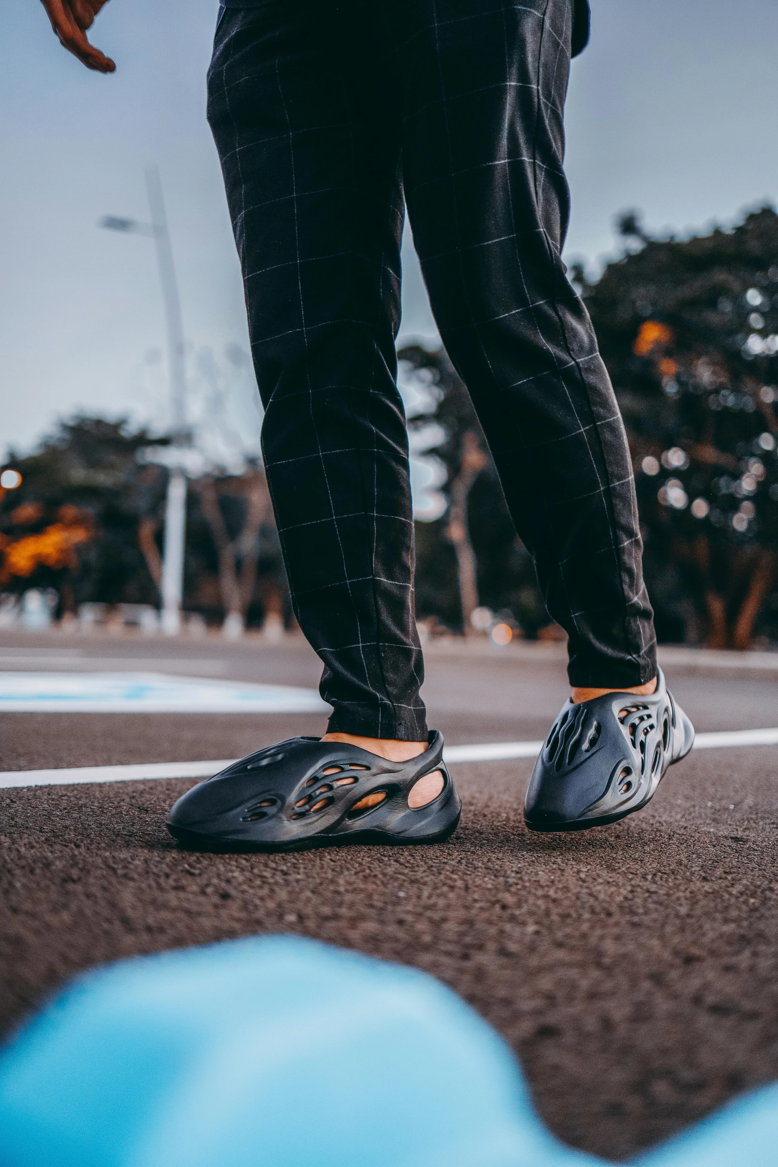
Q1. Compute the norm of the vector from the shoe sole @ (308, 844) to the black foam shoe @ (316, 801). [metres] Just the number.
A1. 0.042

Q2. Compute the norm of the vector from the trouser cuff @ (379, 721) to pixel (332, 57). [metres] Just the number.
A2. 0.726

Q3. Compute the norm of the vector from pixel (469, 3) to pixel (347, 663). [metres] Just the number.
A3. 0.681

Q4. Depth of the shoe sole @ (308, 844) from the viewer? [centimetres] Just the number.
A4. 121.8

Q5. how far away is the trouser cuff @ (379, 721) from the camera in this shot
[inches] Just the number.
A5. 51.2

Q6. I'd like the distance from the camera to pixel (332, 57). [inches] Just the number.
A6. 54.0

